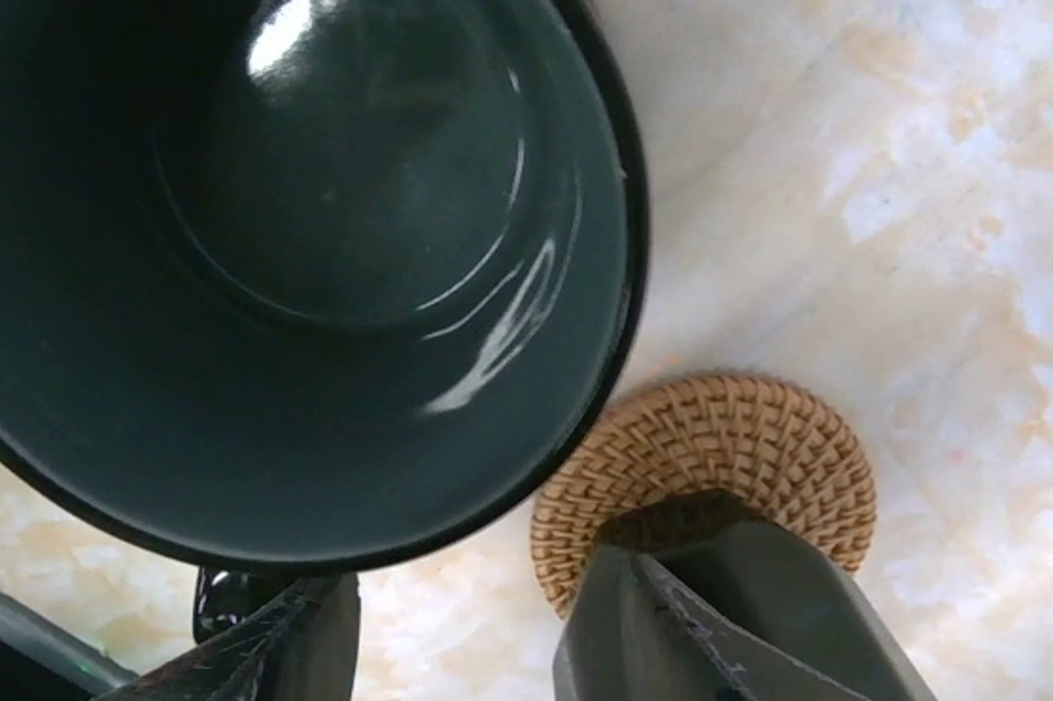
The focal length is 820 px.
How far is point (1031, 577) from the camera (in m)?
0.256
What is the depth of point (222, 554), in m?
0.116
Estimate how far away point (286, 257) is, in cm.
17.7
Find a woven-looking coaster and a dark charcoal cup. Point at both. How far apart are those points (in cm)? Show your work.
Woven-looking coaster: at (713, 433), depth ≈ 21.5 cm
Dark charcoal cup: at (252, 225), depth ≈ 17.3 cm
Offset in the image plane ≈ 11.6 cm
Depth offset = 21.5 - 17.3 = 4.2 cm
Straight-line distance = sqrt(offset in the image plane^2 + depth offset^2) = sqrt(11.6^2 + 4.2^2) = 12.3 cm
